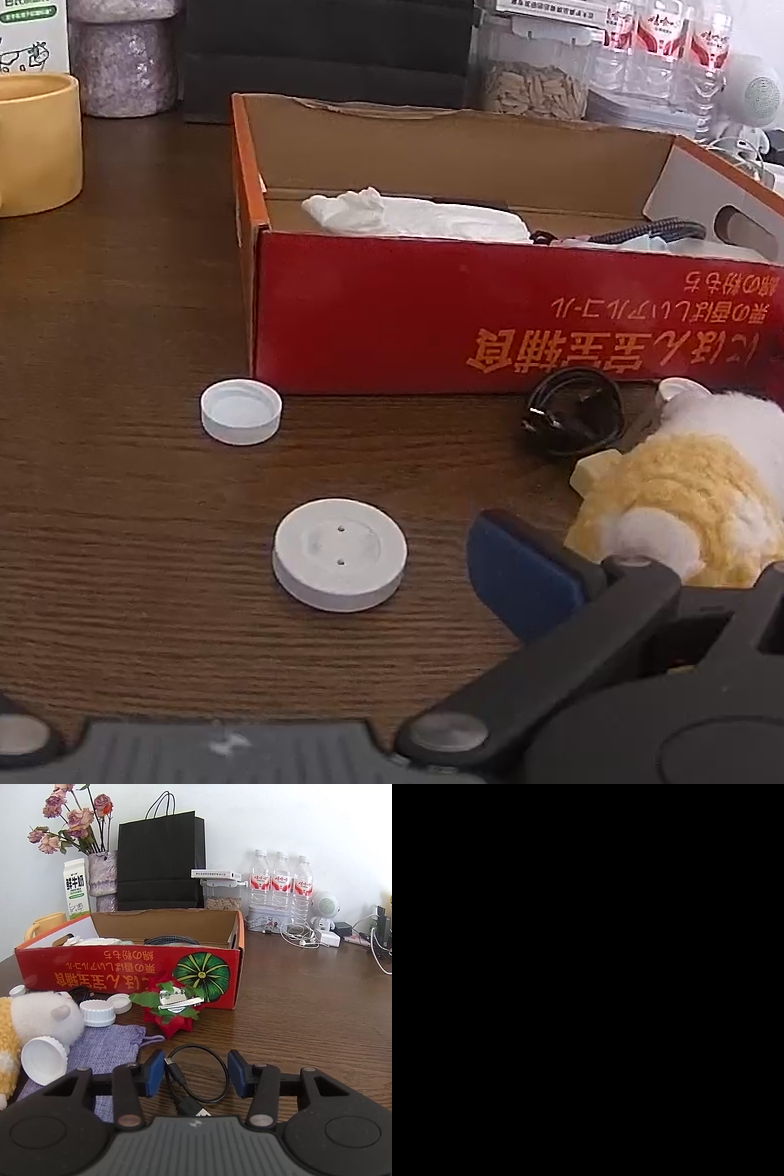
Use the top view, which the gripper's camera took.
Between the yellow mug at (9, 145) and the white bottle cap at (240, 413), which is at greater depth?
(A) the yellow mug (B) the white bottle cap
A

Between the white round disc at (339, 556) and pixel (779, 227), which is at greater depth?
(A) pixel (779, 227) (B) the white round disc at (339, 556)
A

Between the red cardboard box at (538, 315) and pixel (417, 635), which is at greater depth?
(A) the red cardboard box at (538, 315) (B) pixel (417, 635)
A

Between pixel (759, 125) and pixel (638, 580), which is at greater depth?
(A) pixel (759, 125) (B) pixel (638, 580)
A

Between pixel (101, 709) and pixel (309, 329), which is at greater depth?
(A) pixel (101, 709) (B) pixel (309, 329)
B

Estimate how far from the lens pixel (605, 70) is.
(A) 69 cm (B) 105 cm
A

